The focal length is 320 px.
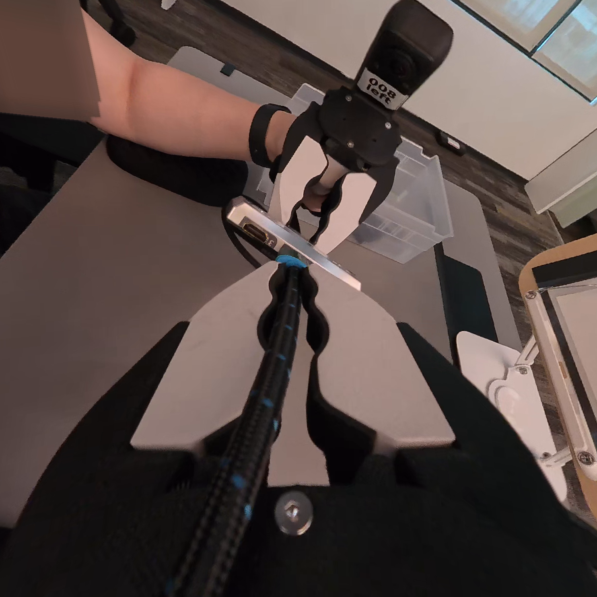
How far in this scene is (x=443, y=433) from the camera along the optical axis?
66 mm

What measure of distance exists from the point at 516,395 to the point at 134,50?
223.2 cm

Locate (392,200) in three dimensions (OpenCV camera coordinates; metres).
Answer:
(0.191, -0.201, 0.652)

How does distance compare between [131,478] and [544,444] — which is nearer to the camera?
[131,478]

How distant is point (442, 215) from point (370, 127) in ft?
1.026

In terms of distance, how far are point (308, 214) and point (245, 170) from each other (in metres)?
0.118

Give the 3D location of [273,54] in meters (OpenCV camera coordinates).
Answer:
(-0.181, -1.770, 2.285)

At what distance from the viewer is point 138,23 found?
5.914 ft

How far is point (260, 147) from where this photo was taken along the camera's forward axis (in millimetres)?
354

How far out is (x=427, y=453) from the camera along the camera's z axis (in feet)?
0.208

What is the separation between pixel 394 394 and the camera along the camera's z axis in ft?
0.245

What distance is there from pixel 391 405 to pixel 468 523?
0.025m

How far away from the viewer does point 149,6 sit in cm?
193.6

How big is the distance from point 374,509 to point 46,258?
39.9cm

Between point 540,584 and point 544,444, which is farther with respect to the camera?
point 544,444

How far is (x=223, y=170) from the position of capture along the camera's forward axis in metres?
0.469

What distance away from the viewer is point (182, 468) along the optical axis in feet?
0.203

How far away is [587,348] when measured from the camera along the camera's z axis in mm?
366

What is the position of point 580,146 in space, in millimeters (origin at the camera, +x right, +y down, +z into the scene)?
(2436, -1318, 2751)

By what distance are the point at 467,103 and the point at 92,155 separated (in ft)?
10.254
